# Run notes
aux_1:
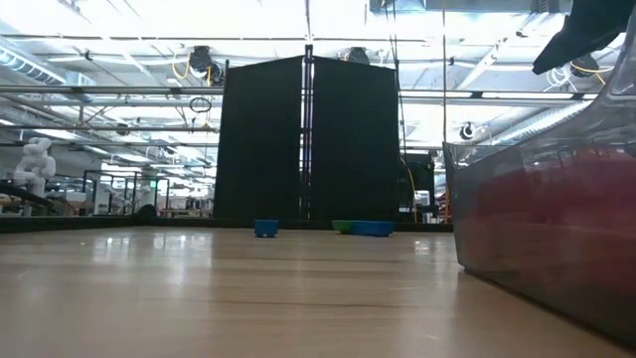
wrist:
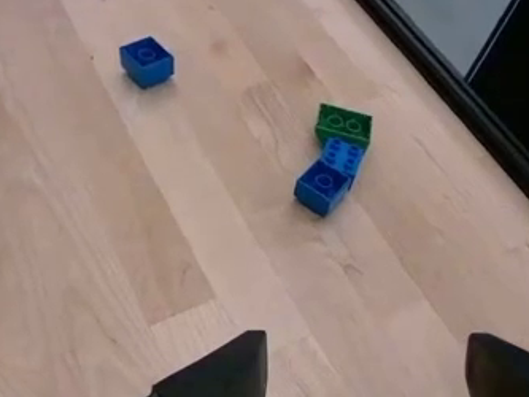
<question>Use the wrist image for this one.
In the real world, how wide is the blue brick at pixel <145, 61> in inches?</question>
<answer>1.6</answer>
